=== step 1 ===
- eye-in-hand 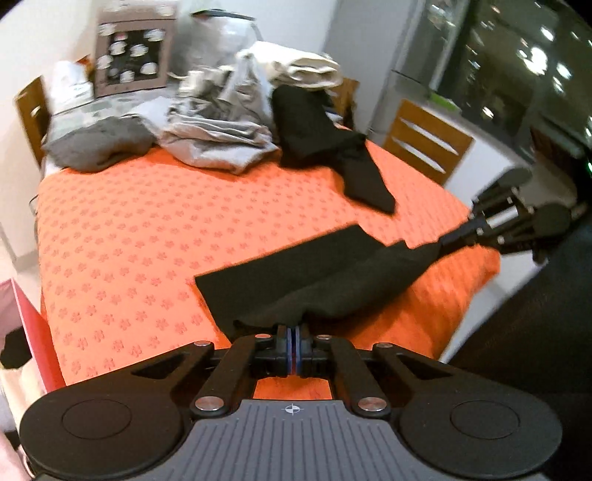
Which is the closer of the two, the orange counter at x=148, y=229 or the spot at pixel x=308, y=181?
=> The orange counter at x=148, y=229.
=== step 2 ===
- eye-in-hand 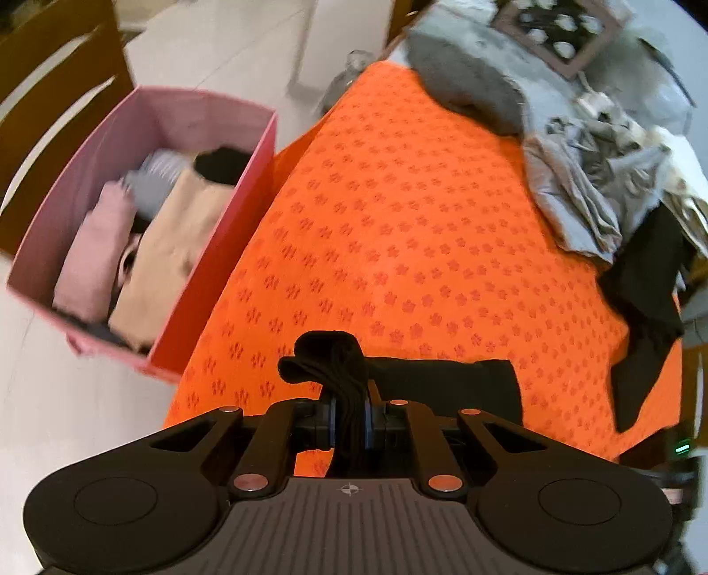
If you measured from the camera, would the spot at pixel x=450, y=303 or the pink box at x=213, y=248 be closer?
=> The spot at pixel x=450, y=303.
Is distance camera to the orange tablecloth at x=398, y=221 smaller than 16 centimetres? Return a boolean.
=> False
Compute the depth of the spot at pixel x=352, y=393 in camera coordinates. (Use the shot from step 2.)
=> 11.8 centimetres.
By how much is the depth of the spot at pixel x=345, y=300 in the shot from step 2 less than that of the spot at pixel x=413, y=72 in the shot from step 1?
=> 93.5 centimetres.
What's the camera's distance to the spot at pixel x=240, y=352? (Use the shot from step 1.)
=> 9.1 centimetres.
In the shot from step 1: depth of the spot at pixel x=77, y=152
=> 31.9 centimetres.
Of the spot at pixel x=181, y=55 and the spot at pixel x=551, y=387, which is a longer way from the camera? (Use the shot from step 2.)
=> The spot at pixel x=181, y=55.
